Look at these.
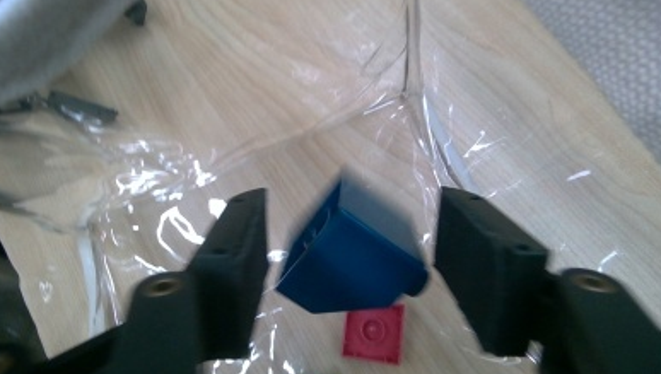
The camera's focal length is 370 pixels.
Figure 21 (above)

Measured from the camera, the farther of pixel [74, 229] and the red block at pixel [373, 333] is pixel [74, 229].
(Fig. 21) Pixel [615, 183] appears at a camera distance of 0.222 metres.
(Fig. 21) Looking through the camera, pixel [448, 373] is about 0.201 metres away.
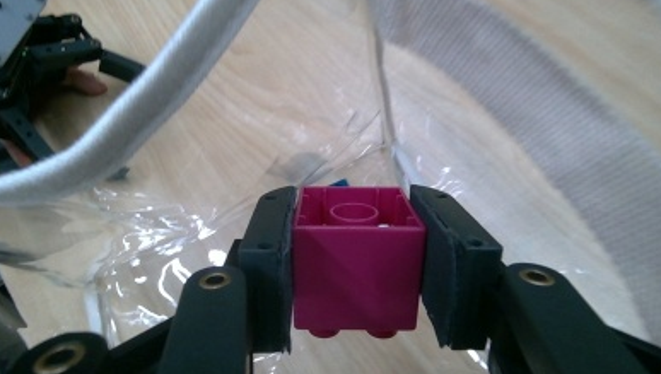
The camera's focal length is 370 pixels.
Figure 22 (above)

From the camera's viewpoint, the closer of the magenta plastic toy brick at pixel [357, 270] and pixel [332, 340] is the magenta plastic toy brick at pixel [357, 270].
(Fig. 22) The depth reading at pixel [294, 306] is 0.093 metres.
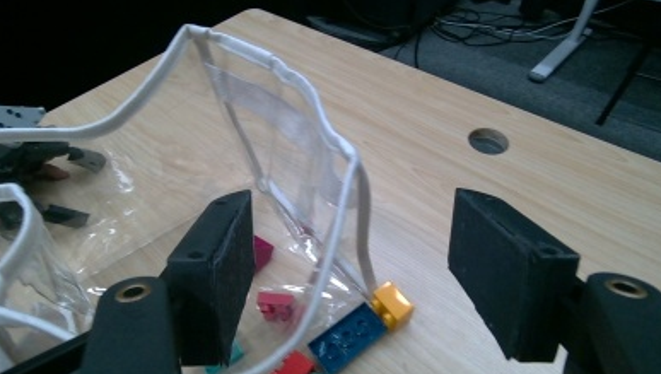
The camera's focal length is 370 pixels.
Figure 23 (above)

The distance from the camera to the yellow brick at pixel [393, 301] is 0.311 metres.
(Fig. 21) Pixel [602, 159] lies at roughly 0.227 metres from the camera.
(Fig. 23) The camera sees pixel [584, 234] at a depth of 0.381 metres.
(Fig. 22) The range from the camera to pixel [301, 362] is 0.227 metres.
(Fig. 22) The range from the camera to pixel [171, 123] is 0.309 metres.
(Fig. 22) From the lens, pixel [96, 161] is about 0.064 metres away.
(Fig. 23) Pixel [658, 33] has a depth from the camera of 1.306 metres.
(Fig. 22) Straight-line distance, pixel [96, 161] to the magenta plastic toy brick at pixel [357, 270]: 0.060 metres.
